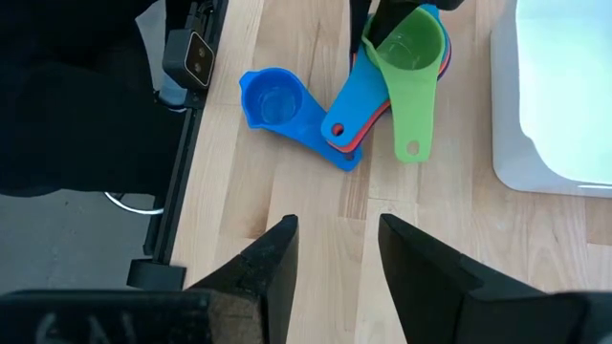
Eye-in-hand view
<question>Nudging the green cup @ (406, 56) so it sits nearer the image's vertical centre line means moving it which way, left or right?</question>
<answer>left</answer>
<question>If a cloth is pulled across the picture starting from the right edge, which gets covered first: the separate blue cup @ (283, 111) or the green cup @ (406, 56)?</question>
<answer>the green cup</answer>
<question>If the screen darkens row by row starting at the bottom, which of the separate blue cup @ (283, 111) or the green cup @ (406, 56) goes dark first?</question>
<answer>the separate blue cup</answer>
